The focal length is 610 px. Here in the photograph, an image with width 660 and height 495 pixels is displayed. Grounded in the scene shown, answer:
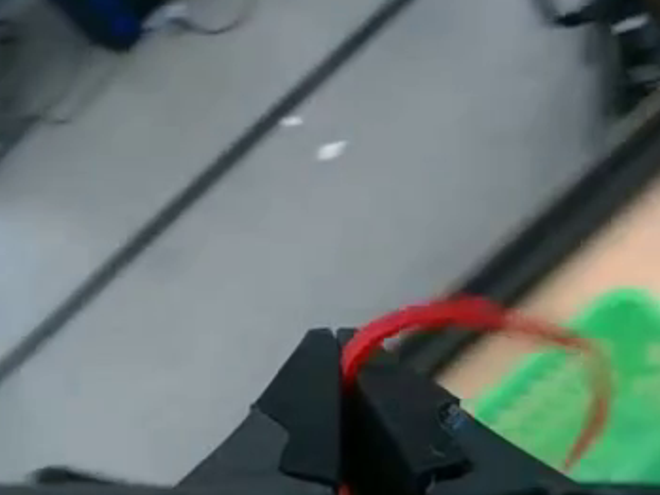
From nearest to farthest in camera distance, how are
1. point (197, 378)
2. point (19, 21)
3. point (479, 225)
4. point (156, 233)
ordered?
point (479, 225), point (197, 378), point (156, 233), point (19, 21)

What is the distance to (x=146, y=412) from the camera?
4.388ft

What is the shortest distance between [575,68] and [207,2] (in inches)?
49.03

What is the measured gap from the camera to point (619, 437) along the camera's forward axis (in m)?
0.223

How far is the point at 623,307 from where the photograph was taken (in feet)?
0.631

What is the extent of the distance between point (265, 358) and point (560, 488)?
127.6 centimetres

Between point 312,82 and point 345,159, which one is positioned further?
point 312,82

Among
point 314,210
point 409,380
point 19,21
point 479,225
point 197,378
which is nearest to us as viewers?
point 409,380

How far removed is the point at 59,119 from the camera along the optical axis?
2.070 m

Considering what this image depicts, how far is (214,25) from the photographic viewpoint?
76.99 inches

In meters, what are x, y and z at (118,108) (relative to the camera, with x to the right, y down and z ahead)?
(-0.693, -0.453, 1.956)

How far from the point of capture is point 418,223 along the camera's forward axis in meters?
1.300

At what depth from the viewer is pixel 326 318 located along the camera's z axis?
1.279 m

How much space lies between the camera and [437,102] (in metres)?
1.436

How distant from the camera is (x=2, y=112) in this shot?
7.393 ft

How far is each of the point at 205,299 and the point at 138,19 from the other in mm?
1174

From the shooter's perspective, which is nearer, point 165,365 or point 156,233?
point 165,365

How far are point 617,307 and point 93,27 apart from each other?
2192 mm

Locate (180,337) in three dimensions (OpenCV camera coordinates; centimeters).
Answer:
(-35.1, 21.0, 140.3)

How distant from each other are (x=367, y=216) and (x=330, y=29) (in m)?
0.647

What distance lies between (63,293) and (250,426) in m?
1.734

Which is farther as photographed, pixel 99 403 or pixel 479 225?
pixel 99 403

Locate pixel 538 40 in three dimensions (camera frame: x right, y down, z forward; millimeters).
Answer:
(457, -459, 1405)
